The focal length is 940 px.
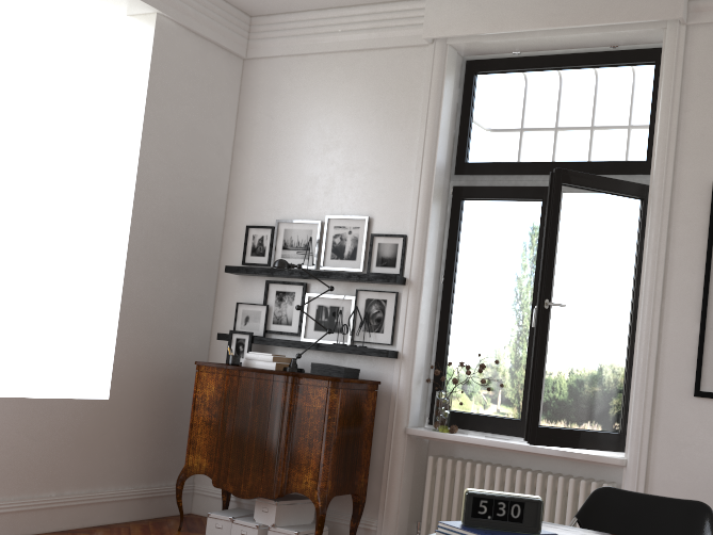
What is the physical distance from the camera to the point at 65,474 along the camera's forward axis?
6337 mm

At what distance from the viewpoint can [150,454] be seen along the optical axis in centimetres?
702

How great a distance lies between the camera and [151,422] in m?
7.02

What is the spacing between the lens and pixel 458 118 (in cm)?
700

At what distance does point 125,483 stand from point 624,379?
11.7 feet

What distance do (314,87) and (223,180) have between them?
104 centimetres

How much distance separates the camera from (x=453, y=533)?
3196 mm

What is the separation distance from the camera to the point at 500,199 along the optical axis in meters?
6.75

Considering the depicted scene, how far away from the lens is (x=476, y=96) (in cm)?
697

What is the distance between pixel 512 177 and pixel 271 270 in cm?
191

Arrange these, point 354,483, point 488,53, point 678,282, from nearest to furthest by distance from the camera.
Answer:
point 678,282
point 354,483
point 488,53

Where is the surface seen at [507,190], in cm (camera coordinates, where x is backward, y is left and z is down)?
(-670, -108, -55)

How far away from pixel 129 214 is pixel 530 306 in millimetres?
2895

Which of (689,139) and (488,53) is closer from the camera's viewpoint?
(689,139)

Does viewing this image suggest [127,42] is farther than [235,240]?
No

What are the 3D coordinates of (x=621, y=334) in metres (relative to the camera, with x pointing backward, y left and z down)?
(-6.05, -1.72, 0.43)

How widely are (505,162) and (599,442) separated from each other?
82.4 inches

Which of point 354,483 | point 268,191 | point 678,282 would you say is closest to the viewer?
point 678,282

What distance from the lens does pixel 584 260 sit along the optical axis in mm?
5993

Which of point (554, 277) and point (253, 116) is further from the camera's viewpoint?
point (253, 116)

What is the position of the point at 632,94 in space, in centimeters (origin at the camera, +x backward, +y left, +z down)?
(-637, -187, -117)

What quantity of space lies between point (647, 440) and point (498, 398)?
3.87 feet

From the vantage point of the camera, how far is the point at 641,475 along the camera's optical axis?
18.6ft
